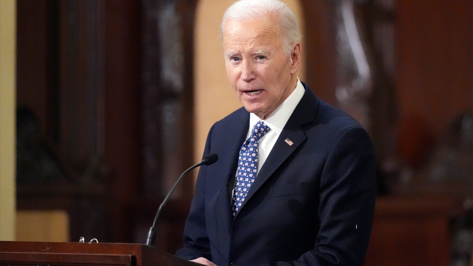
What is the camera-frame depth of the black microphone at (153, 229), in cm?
1128.5
